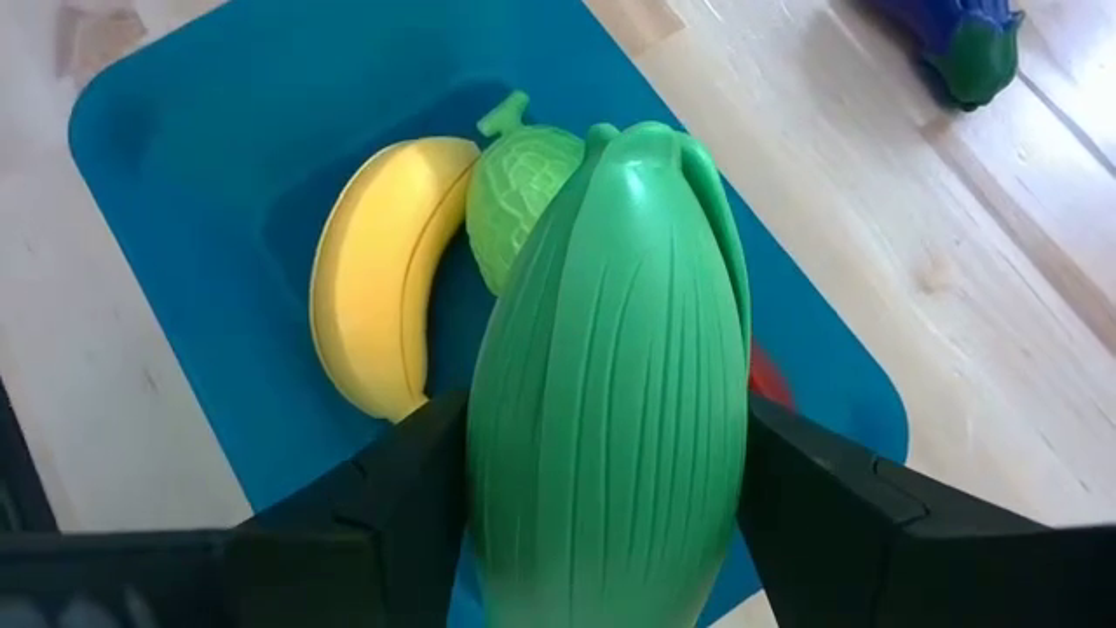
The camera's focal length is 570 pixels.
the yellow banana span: 7.8 centimetres
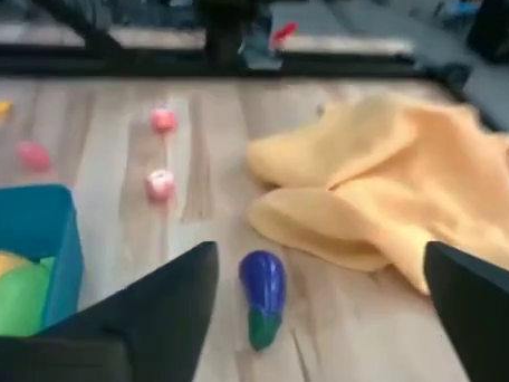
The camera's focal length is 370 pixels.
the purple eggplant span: 7.0 centimetres
